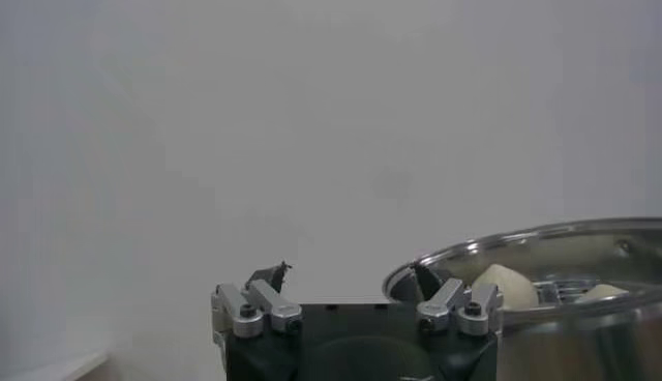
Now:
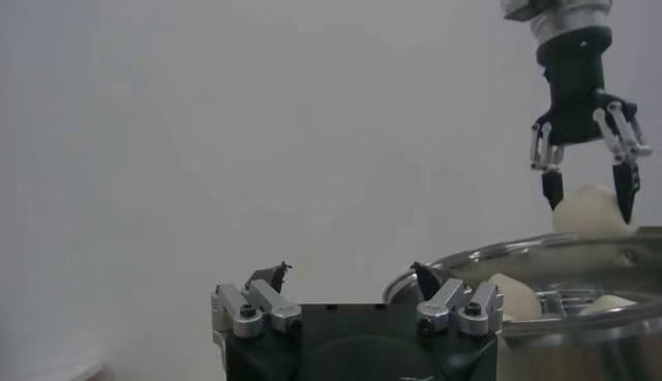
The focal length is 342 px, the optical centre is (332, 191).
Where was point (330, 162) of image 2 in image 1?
[329, 155]
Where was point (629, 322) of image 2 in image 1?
[621, 310]
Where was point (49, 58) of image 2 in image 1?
[45, 51]
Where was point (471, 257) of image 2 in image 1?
[468, 248]
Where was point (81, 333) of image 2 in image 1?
[83, 326]
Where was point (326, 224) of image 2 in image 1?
[325, 216]
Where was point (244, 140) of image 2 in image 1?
[243, 133]
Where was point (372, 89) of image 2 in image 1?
[371, 82]
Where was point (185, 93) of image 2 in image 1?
[183, 87]
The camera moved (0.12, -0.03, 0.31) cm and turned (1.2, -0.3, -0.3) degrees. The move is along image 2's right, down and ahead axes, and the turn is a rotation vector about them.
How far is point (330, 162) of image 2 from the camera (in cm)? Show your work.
Match in image 1: (329, 155)
Lens distortion: small
With the camera's turn undone = (329, 155) rotated by (-1.2, 0.3, 0.3) degrees = (331, 162)
Disparity in x = 331 - 330 = 1 px, too small to triangulate
Estimated depth ≈ 63.4 cm
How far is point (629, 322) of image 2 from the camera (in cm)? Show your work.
Match in image 1: (621, 310)
Lens distortion: small
With the camera's turn undone = (621, 310) rotated by (-1.2, 0.3, 0.3) degrees = (626, 320)
Disparity in x = 626 - 629 = -3 px, too small to triangulate
Estimated depth ≈ 19.6 cm
